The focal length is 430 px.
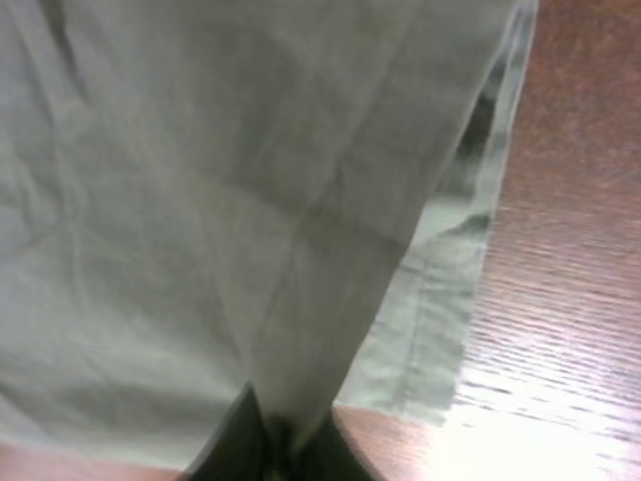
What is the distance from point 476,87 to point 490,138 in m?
0.02

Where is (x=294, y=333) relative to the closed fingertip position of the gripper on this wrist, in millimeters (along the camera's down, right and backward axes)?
(4, -2, -84)

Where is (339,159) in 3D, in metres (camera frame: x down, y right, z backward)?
(-0.029, 0.007, -0.159)

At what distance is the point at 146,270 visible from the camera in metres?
0.18

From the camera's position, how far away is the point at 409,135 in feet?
0.50

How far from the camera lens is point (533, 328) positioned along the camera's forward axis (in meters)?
0.17

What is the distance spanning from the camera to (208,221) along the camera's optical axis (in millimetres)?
170

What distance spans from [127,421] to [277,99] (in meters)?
0.17

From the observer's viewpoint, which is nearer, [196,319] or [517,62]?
[517,62]

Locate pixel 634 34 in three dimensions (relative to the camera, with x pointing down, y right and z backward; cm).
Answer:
(-6.3, 9.5, -14.1)

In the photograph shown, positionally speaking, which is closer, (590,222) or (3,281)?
(590,222)

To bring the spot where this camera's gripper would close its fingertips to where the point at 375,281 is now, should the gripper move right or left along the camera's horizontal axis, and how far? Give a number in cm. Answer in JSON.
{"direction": "right", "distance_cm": 3.0}

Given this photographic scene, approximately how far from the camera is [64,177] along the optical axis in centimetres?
16.9

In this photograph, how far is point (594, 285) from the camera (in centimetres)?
16.5

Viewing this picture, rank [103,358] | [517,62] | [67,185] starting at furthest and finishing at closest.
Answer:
[103,358] → [67,185] → [517,62]

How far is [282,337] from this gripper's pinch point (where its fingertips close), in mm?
85

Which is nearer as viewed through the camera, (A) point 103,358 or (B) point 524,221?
(B) point 524,221

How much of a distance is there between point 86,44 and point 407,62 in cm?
11.7

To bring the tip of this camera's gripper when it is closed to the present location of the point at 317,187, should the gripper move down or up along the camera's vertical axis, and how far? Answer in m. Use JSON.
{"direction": "up", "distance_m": 0.054}

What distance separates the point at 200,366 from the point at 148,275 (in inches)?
1.79

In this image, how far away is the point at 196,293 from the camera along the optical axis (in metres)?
0.18

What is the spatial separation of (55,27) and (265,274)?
0.12 meters

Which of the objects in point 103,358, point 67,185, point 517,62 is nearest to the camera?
point 517,62

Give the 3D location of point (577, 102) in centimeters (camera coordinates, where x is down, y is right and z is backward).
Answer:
(-4.5, 8.3, -14.8)

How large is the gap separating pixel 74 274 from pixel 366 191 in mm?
131

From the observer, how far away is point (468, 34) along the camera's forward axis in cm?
14.1

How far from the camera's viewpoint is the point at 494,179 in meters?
0.16
